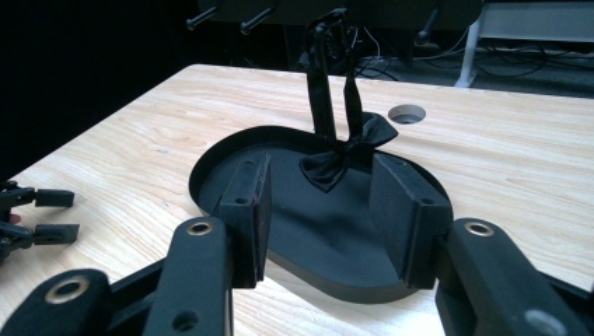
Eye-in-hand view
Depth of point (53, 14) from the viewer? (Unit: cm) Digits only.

94.2

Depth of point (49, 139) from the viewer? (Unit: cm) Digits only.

98.6

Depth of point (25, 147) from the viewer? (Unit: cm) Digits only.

94.1

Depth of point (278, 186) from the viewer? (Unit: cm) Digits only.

36.2

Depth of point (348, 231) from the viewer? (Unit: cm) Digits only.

29.6

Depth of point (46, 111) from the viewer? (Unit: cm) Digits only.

96.6

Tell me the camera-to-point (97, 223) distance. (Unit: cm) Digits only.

38.4

